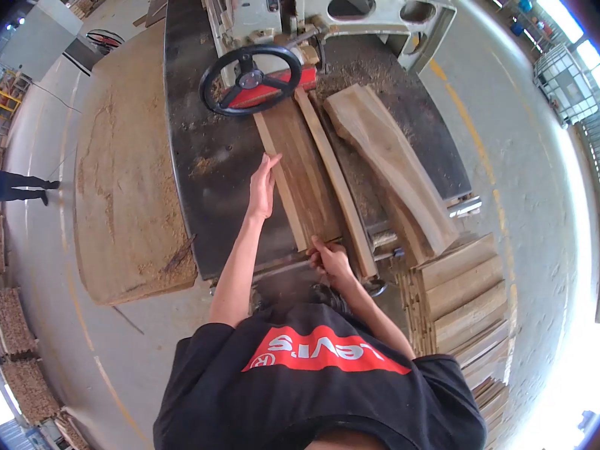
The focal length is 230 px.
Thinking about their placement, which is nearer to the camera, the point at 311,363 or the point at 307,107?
the point at 311,363

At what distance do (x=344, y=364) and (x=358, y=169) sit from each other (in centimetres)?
49.1

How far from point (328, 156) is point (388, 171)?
0.163m

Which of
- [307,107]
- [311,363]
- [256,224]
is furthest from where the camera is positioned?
[307,107]

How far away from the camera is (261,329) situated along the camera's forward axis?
35.0 cm

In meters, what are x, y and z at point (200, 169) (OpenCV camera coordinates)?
(-0.283, -0.161, 0.605)

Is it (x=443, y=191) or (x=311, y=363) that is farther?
(x=443, y=191)

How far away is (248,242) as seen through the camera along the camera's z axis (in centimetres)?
47.0

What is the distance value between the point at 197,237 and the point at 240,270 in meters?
0.231

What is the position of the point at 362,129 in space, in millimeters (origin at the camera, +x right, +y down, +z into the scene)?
(166, -254, 561)

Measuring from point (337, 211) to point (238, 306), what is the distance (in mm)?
329

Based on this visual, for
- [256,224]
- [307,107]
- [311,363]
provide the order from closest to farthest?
[311,363], [256,224], [307,107]

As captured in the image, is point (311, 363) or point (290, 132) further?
point (290, 132)

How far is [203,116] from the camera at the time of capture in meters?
0.611

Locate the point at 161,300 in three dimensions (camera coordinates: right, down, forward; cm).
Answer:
(-93.6, 50.3, 129.7)

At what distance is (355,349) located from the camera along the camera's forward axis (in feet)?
0.937

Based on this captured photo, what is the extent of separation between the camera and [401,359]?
0.266 meters

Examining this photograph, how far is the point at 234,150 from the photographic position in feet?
2.001

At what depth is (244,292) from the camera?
1.401 ft

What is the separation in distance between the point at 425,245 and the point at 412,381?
1.369 feet

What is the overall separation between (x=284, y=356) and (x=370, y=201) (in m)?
0.459

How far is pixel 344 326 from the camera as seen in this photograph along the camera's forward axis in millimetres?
369

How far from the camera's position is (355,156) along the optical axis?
59.5 cm
